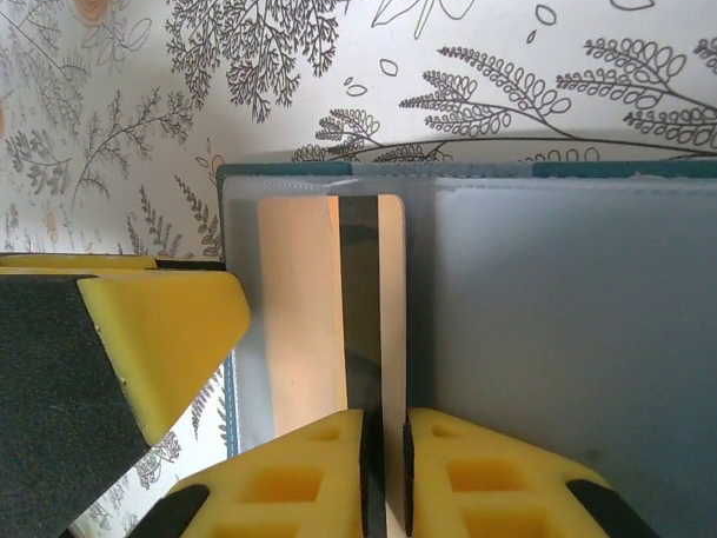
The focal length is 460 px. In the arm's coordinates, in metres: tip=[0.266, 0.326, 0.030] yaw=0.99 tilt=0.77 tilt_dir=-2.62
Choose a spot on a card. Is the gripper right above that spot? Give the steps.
Card: at (300, 304)
Going straight down, the gripper lands at: (386, 430)
Offset right in the picture ≈ -0.033 m
Offset up in the picture ≈ 0.020 m
Picture right, in the arm's axes = (cos(yaw), sin(yaw)) = (cos(0.99), sin(0.99)) = (0.549, 0.836)
Picture up, in the arm's axes = (-sin(yaw), cos(yaw)) = (-0.836, 0.549)
Move = offset right × picture right + offset up × picture up = -0.033 × (0.549, 0.836) + 0.020 × (-0.836, 0.549) = (-0.035, -0.017) m
Goal = tip + move = (0.266, 0.326) + (-0.035, -0.017) = (0.231, 0.309) m
Distance to move = √((-0.035)² + (-0.017)²) = 0.039 m
Lined up (within 0.02 m)? 0.039 ≥ 0.02, so no
